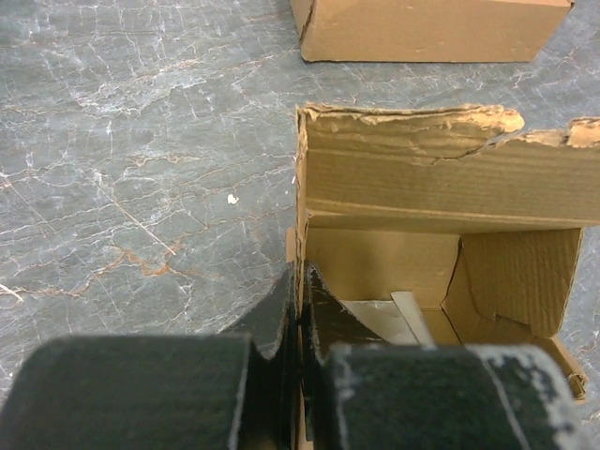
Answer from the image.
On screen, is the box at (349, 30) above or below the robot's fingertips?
Above.
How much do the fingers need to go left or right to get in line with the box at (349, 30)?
Right 0.041 meters.
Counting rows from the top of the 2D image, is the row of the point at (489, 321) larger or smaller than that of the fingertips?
Larger.
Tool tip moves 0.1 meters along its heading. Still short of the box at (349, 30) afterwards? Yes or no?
Yes.
